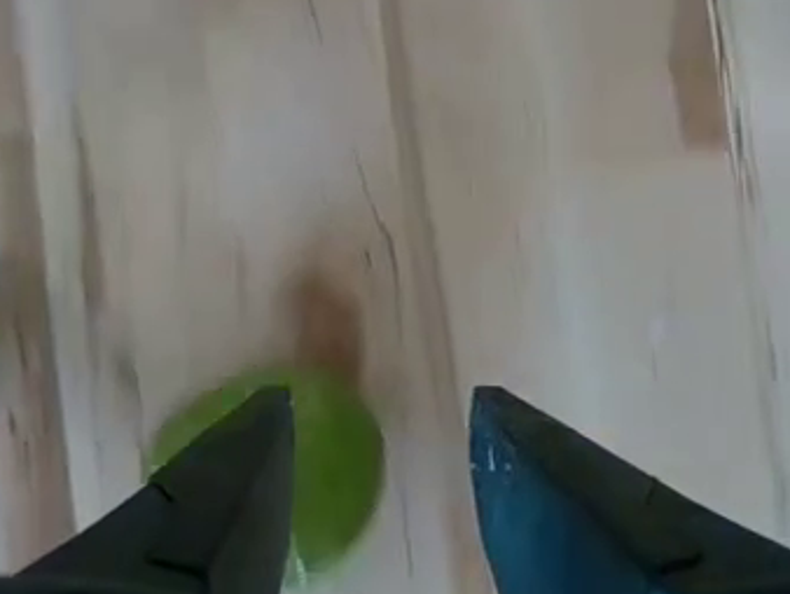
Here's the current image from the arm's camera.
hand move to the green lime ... 0.006 metres left, 0.037 metres down, 0.059 metres forward
